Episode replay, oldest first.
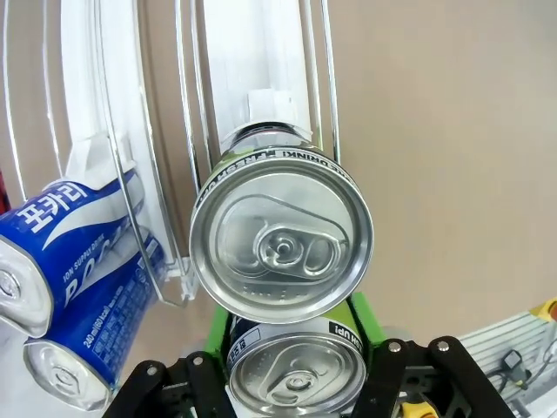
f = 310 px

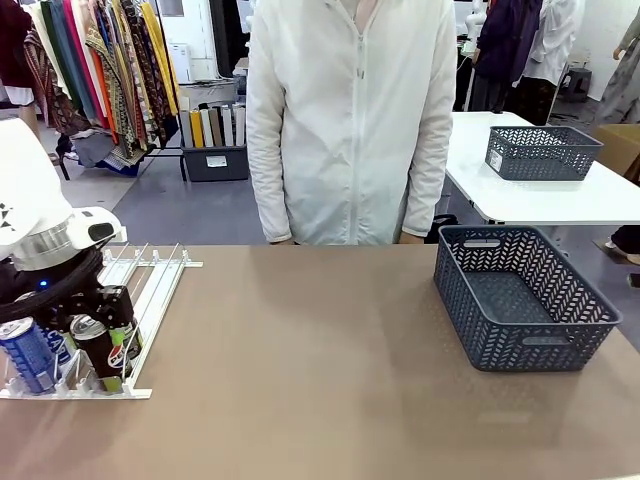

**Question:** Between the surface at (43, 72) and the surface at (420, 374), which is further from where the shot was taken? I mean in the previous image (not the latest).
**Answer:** surface at (43, 72)

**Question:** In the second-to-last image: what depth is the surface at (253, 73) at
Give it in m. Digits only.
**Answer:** 0.20

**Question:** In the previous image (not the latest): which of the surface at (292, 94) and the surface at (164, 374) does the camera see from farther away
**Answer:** surface at (292, 94)

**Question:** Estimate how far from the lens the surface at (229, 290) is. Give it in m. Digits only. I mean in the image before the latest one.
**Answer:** 0.09

